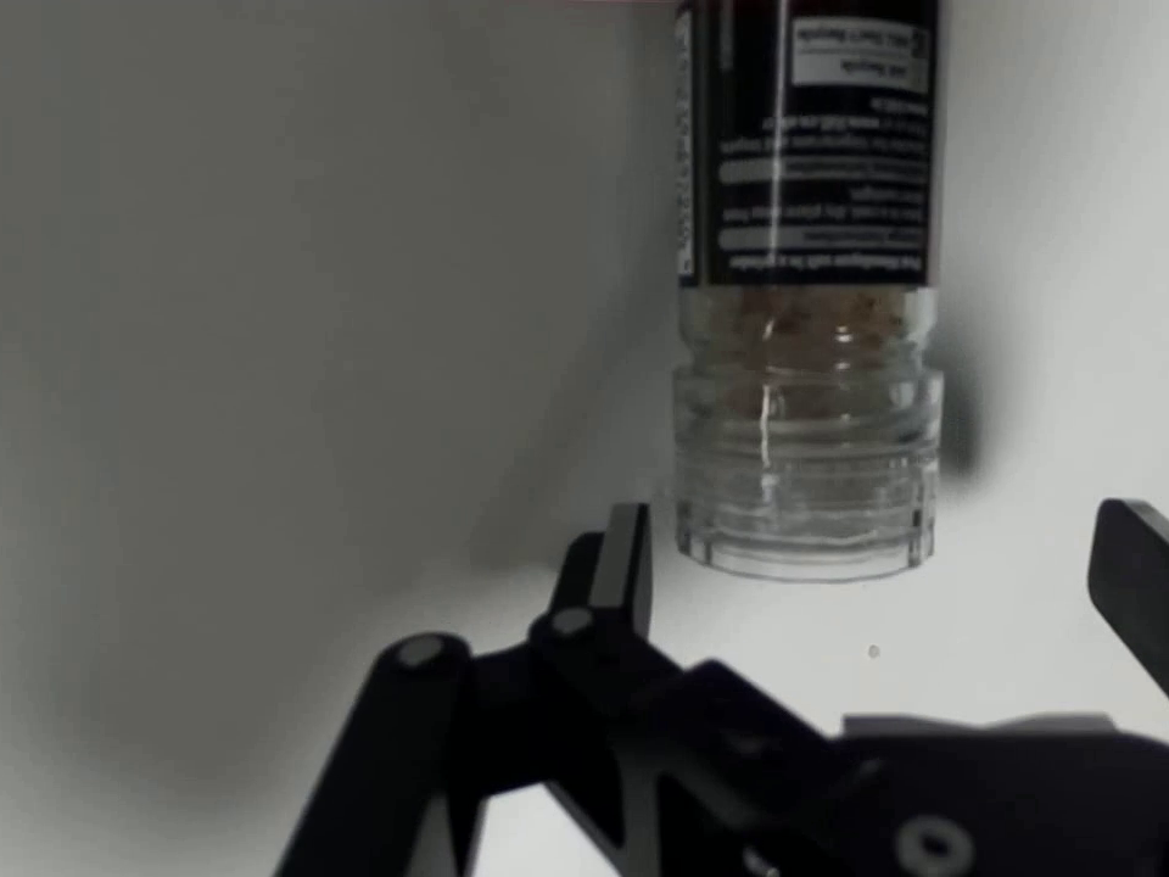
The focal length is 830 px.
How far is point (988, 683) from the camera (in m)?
0.20
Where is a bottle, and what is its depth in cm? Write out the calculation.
Pixel: (806, 385)
Opposite edges: (681, 290), (933, 290)
Apparent span = 933 - 681 = 252 px
Physical span ≈ 3.8 cm
Depth = focal length · physical span / apparent span = 830 · 3.8 / 252 = 12.5 cm
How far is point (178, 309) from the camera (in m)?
0.12
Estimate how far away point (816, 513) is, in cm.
12.5
